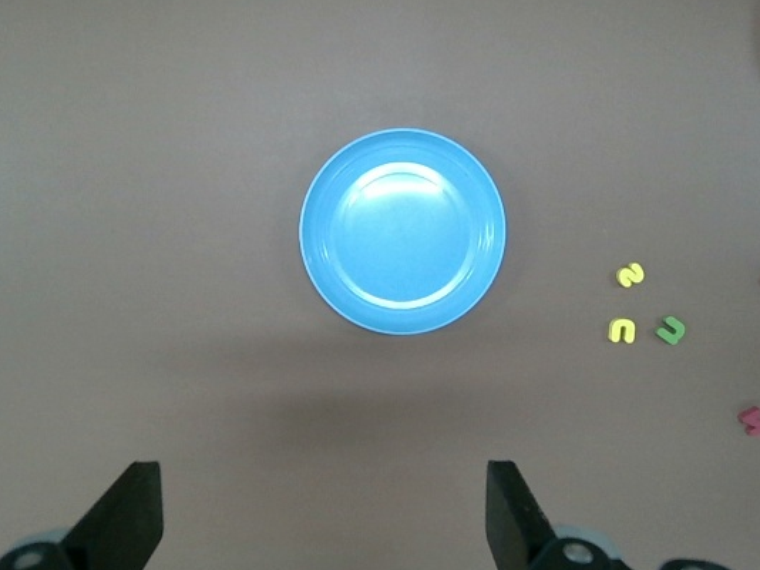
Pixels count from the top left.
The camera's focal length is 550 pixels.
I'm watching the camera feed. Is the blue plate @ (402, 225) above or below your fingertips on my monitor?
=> In the 2D image, the blue plate @ (402, 225) is above the fingertips.
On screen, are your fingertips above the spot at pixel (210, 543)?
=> Yes.
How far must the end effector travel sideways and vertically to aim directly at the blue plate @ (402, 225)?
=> Move the gripper 2.0 inches to the right and 2.6 inches up.
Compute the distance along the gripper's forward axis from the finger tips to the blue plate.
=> Something like 15.2 inches.
